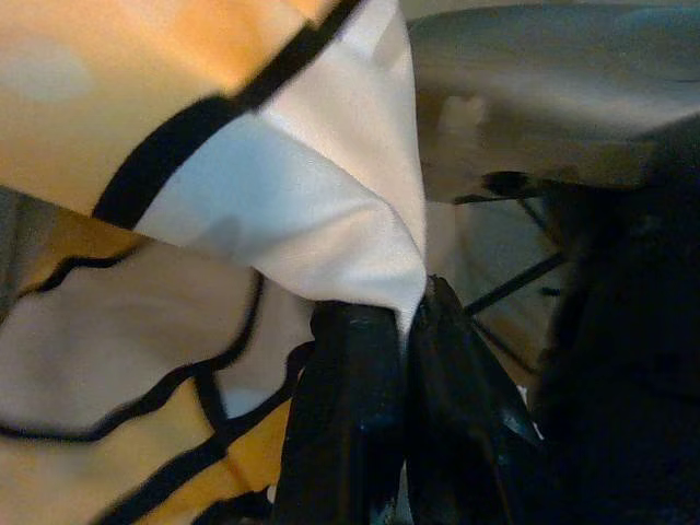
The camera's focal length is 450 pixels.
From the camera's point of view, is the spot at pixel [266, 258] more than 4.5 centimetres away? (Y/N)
Y.
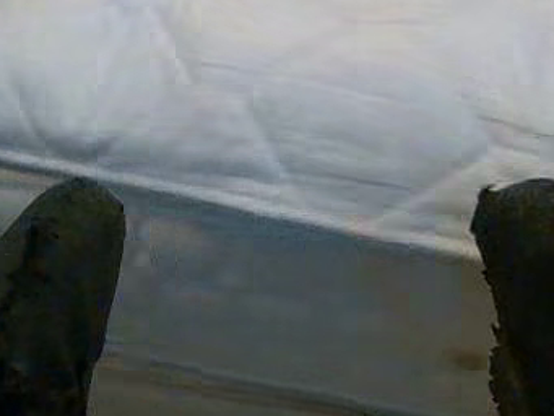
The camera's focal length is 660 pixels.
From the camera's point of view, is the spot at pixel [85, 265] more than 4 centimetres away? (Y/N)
Y.
